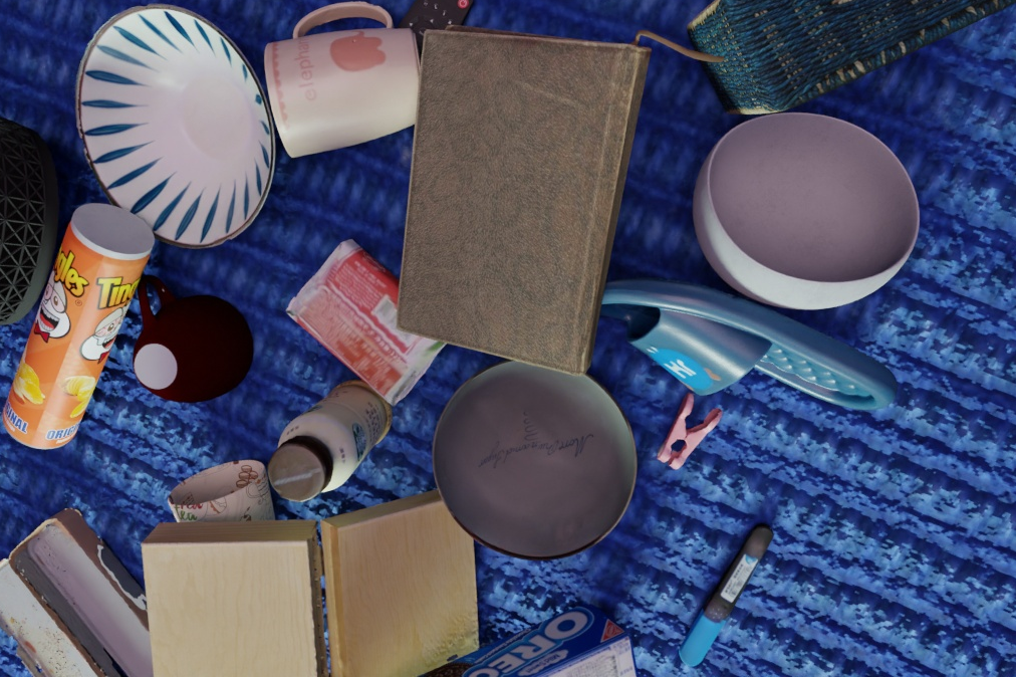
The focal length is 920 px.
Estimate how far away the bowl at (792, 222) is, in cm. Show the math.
Opposite edges: (692, 211), (919, 211)
Actual size across the view: about 14.8 cm
Apparent size = 919 - 692 = 227 px
Depth = focal length * actual size / apparent size = 920 * 14.8 / 227 = 60.0 cm
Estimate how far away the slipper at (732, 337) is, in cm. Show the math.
Opposite edges: (602, 301), (895, 399)
Actual size across the view: about 20.7 cm
Apparent size = sqrt((895 - 602)^2 + (399 - 301)^2) = 309 px
Depth = focal length * actual size / apparent size = 920 * 20.7 / 309 = 61.6 cm
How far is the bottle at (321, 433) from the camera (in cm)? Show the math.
Opposite edges: (374, 390), (278, 495)
Actual size across the view: about 10.3 cm
Apparent size = sqrt((374 - 278)^2 + (495 - 390)^2) = 142 px
Depth = focal length * actual size / apparent size = 920 * 10.3 / 142 = 66.7 cm
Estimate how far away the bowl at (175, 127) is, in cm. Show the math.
Opposite edges: (178, 7), (178, 246)
Actual size across the view: about 18.1 cm
Apparent size = 246 - 7 = 239 px
Depth = focal length * actual size / apparent size = 920 * 18.1 / 239 = 69.7 cm
